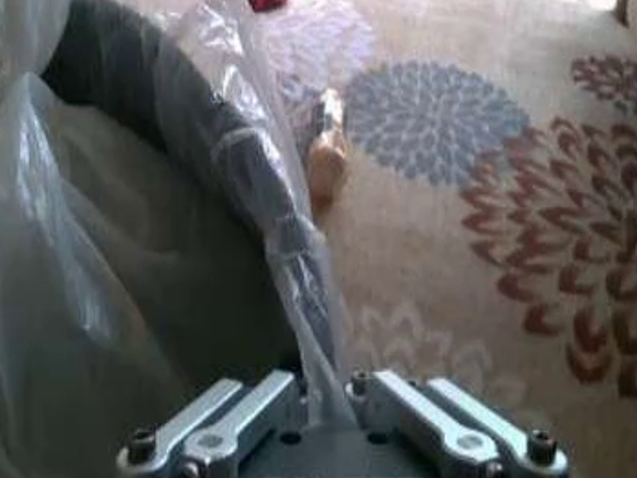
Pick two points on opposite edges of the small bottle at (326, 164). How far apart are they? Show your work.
Physical span ~ 18.3 cm
Opposite edges: (324, 208), (331, 91)
Span in the image = sqrt((331 - 324)**2 + (208 - 91)**2) = 117 px
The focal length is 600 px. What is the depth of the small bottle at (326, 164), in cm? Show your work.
Depth = focal length * physical span / span in the image = 600 * 18.3 / 117 = 93.8 cm
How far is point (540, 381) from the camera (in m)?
0.69
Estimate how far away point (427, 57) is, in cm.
129.5
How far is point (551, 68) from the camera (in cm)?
127.4
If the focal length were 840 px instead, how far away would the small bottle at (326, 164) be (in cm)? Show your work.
Depth = focal length * physical span / span in the image = 840 * 18.3 / 117 = 131.4 cm
